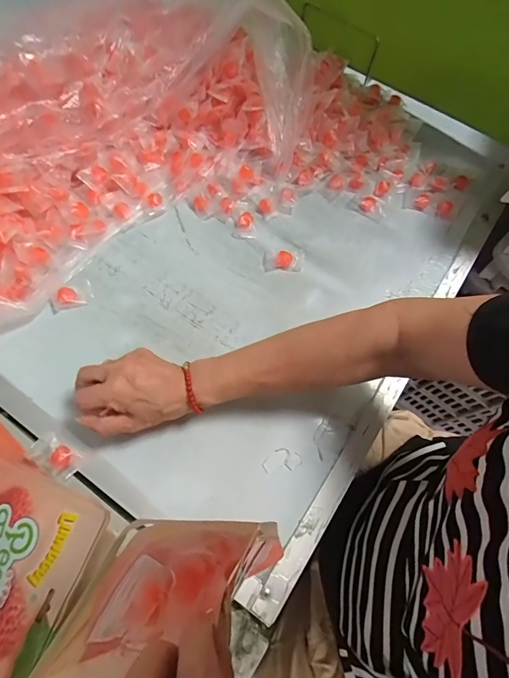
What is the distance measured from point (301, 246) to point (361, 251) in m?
0.087

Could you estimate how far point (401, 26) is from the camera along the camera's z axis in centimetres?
54.5

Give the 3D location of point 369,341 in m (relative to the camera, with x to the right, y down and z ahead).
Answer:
(0.101, 0.002, 0.322)

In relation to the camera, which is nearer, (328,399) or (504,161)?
(328,399)

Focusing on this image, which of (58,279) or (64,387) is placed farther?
(58,279)

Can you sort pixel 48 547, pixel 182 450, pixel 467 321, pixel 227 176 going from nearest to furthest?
1. pixel 467 321
2. pixel 48 547
3. pixel 182 450
4. pixel 227 176

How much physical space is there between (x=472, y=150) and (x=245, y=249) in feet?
1.607

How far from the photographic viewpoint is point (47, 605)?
29.1cm

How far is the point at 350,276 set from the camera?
1.660 ft

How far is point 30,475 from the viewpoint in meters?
0.338

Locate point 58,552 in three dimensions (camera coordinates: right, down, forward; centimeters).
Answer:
(-16.5, 17.9, 30.7)

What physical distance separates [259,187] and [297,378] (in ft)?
1.075

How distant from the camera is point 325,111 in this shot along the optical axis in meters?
0.595

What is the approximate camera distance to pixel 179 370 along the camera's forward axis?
38.2 cm

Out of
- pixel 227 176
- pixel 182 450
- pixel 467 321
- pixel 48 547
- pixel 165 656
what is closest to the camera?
pixel 165 656

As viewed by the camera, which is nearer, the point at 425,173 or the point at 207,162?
the point at 207,162

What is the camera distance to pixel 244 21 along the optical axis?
517 mm

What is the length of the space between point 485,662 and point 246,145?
2.000ft

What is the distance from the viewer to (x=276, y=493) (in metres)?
0.393

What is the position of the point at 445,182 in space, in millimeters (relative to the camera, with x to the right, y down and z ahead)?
(312, -256, 599)

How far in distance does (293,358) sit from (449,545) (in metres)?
0.185

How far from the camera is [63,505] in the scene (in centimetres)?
32.1

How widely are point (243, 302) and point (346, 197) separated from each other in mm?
255
